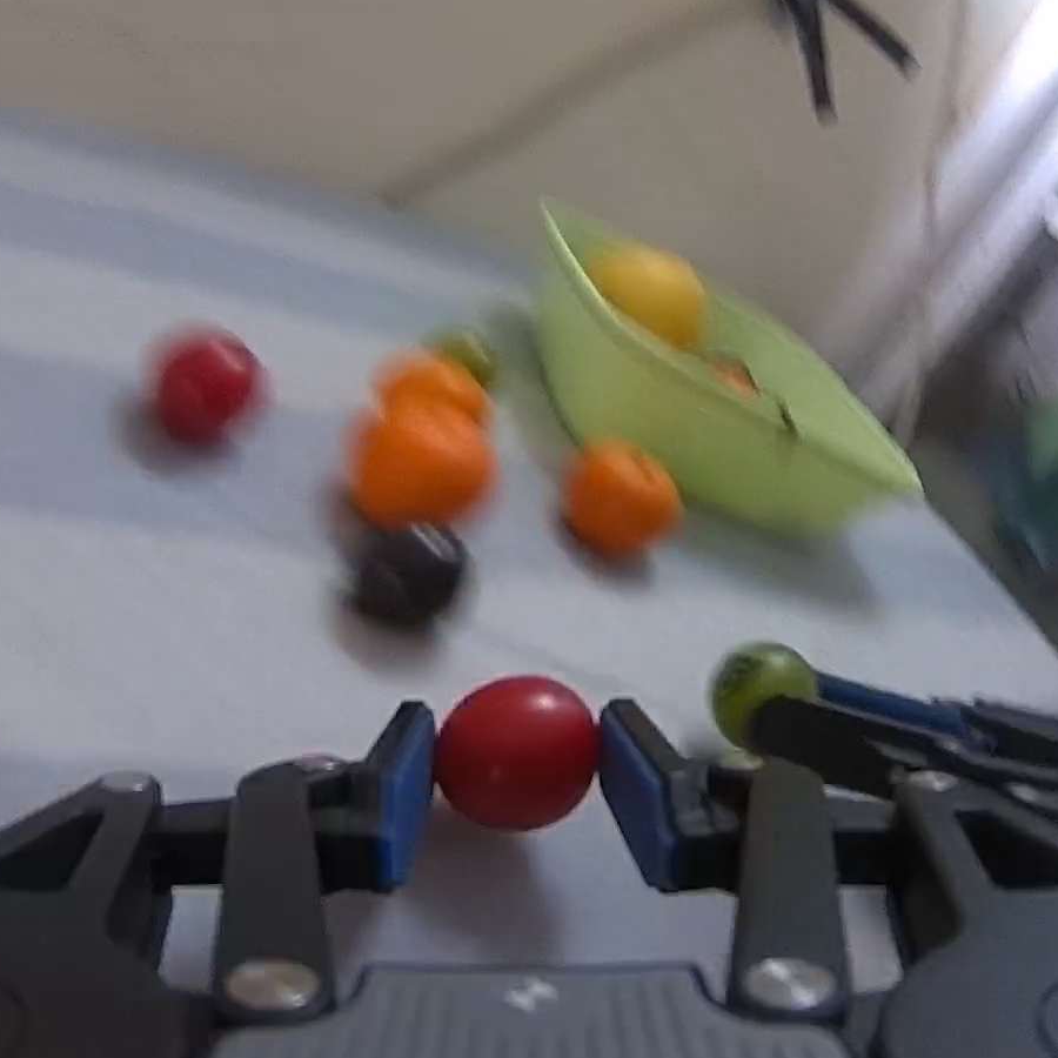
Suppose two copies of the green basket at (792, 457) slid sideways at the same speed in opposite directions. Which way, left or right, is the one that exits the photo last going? Left
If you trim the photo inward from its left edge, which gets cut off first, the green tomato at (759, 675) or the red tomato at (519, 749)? The red tomato
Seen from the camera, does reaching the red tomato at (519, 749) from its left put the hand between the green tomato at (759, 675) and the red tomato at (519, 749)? No
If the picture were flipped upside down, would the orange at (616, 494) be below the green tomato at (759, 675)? Yes
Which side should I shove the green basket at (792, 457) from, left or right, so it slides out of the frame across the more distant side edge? Right
